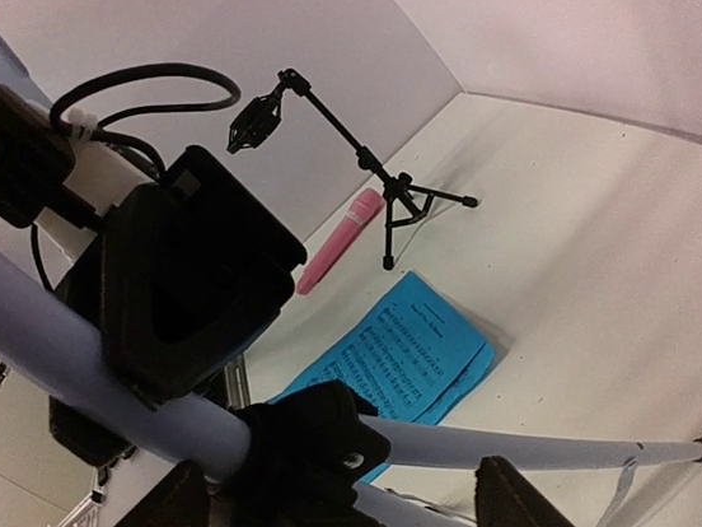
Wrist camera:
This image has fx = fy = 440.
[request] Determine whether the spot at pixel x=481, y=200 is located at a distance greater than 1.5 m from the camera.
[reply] No.
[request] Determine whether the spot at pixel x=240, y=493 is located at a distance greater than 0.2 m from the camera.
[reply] No.
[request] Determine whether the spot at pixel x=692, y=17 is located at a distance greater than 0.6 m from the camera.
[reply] No.
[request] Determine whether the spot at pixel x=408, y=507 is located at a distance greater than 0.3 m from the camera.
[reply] No.
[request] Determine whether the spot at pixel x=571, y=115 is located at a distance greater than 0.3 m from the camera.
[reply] Yes.
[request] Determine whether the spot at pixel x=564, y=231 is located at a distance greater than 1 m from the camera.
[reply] No.
